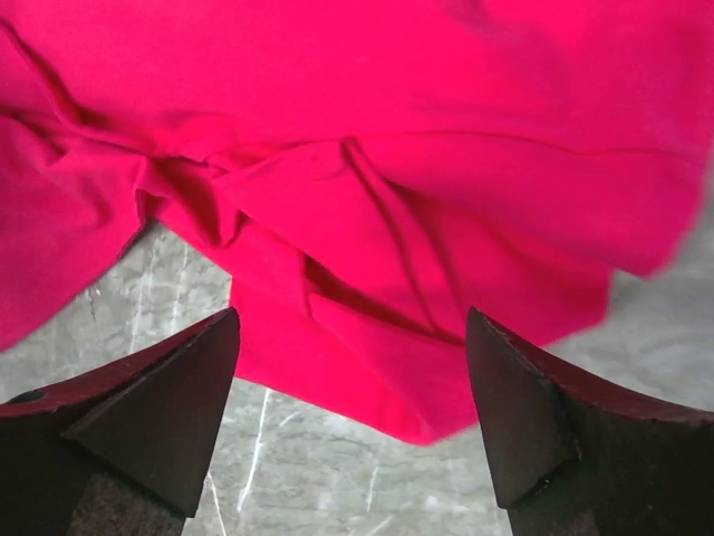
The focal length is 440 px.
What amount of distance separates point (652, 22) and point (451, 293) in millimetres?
129

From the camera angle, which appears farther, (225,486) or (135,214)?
(225,486)

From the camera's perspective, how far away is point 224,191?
201mm

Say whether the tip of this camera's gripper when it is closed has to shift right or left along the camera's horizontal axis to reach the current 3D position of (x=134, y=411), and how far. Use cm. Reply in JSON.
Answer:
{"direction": "left", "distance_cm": 3.9}

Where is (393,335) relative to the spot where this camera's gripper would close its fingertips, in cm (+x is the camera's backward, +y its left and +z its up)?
(-4.5, -1.7, -1.2)

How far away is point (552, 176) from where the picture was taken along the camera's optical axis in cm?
15.7

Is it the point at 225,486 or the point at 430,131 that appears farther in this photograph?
the point at 225,486

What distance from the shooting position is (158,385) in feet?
0.30

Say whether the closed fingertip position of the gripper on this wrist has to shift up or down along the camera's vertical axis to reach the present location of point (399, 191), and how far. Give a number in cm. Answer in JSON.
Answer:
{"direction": "up", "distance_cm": 5.0}

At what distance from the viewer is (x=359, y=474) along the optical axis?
0.25m

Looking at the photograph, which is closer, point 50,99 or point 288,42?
point 288,42

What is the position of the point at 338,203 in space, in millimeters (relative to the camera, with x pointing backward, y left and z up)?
(-189, 12, 27)

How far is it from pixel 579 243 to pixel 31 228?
339 millimetres

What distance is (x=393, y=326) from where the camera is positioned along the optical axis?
7.77 inches

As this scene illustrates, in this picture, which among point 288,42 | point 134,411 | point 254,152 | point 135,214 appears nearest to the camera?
point 134,411

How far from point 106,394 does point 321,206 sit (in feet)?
0.42

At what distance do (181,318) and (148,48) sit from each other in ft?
0.50

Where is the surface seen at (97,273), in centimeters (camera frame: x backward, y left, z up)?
(-28.7, 17.7, -0.5)

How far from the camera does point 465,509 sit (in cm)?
23.4

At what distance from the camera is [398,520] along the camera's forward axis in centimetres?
24.8

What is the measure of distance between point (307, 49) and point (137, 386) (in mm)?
148

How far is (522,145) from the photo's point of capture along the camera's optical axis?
0.513 ft

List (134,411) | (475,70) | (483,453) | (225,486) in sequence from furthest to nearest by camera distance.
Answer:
(225,486), (483,453), (475,70), (134,411)

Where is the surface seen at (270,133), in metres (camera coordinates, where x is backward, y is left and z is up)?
(-0.191, 0.042, 0.058)

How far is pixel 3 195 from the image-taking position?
301 mm

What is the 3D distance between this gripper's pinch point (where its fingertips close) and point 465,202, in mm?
65

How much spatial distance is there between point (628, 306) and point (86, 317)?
330 mm
